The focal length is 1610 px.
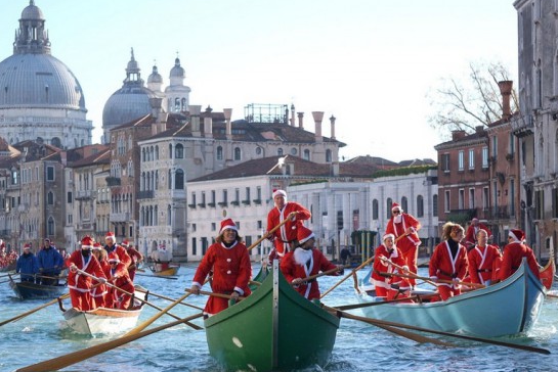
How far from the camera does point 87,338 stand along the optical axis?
24497mm

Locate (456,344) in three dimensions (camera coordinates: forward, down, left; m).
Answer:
(21.64, 2.14, -2.38)

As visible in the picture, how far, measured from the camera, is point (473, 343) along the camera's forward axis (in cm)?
2223

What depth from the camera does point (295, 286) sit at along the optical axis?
60.0ft

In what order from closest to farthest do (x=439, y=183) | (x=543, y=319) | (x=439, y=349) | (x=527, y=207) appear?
1. (x=439, y=349)
2. (x=543, y=319)
3. (x=527, y=207)
4. (x=439, y=183)

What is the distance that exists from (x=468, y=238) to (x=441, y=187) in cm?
4486

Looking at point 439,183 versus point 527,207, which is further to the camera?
point 439,183

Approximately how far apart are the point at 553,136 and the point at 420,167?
18511 mm

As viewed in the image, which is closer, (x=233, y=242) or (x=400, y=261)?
(x=233, y=242)

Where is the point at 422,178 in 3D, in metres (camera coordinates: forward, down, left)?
(77.70, -0.37, -6.90)

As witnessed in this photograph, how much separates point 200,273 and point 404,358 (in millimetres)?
3953

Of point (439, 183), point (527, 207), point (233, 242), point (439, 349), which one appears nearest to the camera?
point (233, 242)

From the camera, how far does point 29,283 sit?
3895cm

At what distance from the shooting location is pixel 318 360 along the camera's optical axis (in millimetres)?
18079

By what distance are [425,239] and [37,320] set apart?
46975 millimetres

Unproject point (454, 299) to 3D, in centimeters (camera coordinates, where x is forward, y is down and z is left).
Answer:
(2250, 159, -244)

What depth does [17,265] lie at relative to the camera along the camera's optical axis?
40.2m

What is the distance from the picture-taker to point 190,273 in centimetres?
7284

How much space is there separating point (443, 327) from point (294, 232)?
353cm

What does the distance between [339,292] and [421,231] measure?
33.8 metres

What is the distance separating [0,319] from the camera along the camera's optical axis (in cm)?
3213

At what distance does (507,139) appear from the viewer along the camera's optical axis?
6690 centimetres

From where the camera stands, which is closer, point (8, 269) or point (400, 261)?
point (400, 261)
